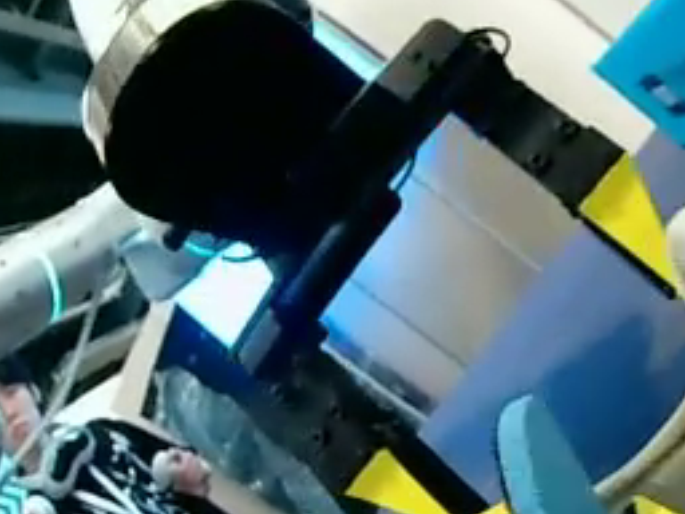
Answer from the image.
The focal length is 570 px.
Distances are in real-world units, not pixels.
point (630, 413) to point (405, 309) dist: 1.87 m
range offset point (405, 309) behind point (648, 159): 1.50 m
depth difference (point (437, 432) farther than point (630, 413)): 0.48 m
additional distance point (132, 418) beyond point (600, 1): 0.81 m
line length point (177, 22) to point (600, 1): 2.25 m
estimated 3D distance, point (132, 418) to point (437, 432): 2.38 m
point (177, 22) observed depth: 0.13 m
